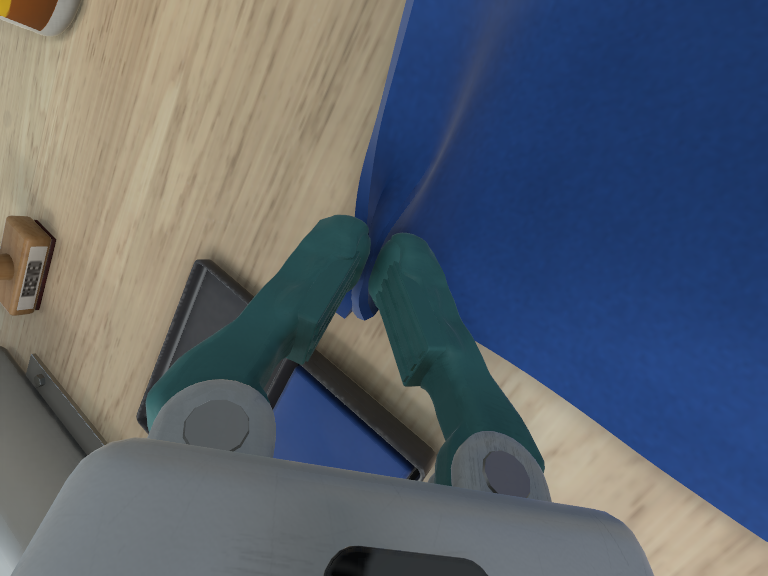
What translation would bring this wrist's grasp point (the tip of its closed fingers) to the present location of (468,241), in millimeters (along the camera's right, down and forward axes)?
(33, -5, 15)

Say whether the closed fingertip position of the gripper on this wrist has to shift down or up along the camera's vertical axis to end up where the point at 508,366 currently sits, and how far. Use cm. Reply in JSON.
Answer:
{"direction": "down", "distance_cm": 3.9}

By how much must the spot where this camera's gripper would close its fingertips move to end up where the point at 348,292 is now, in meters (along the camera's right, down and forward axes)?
(-0.007, 0.012, 0.003)

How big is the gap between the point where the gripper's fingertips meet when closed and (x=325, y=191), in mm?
60

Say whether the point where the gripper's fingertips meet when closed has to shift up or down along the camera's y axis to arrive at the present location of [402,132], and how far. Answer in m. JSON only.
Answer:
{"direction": "up", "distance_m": 0.032}

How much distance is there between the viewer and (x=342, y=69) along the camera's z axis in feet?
0.528

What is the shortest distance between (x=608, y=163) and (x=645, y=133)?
12 millimetres

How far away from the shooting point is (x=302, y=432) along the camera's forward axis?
6.69 inches

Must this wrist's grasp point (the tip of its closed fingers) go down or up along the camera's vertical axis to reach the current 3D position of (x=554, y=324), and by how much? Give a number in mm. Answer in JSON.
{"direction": "down", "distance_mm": 23}

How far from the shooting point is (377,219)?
11.8 centimetres

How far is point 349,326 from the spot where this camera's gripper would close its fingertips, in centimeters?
5.7

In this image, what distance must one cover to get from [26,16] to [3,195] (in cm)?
13.5

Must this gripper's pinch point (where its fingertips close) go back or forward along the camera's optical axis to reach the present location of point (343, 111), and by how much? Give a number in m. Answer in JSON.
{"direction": "forward", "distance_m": 0.040}

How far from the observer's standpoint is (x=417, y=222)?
0.127 metres

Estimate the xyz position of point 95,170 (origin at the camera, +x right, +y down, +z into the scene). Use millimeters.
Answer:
(-171, -70, 239)

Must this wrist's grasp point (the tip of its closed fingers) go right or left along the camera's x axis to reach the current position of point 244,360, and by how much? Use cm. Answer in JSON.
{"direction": "left", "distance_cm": 2.1}

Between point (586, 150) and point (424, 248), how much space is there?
0.198ft

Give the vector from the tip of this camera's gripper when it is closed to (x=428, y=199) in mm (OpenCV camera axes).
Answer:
(18, -17, 4)

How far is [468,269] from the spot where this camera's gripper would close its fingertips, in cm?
3.8

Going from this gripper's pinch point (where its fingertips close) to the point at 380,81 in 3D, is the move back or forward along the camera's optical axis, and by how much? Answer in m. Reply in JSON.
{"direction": "forward", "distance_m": 0.032}
